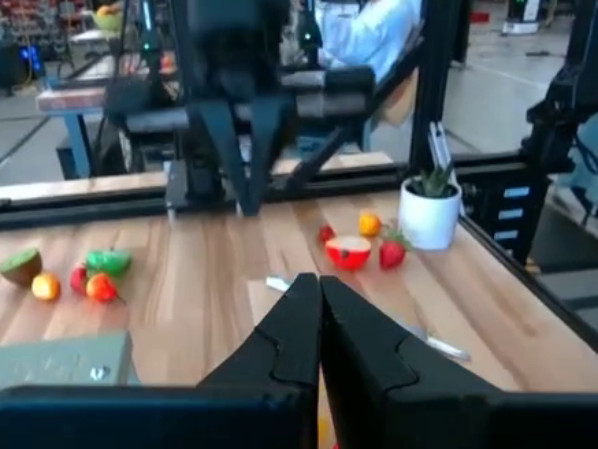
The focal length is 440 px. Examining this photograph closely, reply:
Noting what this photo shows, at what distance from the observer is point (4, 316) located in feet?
1.58

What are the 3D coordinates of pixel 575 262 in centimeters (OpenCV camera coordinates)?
(126.5, 17.3, 208.7)

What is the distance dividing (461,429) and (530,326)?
1.589 ft

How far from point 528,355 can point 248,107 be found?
0.35 m

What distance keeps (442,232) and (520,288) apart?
11.2 centimetres

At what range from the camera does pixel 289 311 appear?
0.274ft

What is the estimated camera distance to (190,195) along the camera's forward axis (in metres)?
0.70

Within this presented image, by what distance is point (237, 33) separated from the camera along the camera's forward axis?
0.27 metres

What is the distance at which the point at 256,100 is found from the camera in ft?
0.96

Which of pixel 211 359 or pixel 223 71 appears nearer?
pixel 223 71

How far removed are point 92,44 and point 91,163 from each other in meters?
0.88

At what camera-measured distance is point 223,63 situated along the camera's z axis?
297 millimetres

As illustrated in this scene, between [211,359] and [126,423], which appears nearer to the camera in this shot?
[126,423]

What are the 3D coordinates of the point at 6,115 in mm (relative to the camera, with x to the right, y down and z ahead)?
(-3055, -1136, 4424)

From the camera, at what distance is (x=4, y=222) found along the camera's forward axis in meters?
0.66

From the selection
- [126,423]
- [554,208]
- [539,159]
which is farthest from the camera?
[554,208]

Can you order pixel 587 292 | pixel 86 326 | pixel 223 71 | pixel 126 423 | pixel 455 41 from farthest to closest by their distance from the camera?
pixel 587 292
pixel 455 41
pixel 86 326
pixel 223 71
pixel 126 423

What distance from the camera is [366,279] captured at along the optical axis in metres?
0.54

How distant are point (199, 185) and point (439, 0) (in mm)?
438

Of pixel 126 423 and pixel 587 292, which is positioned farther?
pixel 587 292

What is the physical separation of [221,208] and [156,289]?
0.21 meters

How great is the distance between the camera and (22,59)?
4915 mm

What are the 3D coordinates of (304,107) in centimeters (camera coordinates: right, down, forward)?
(0.3, -8.3, 31.4)
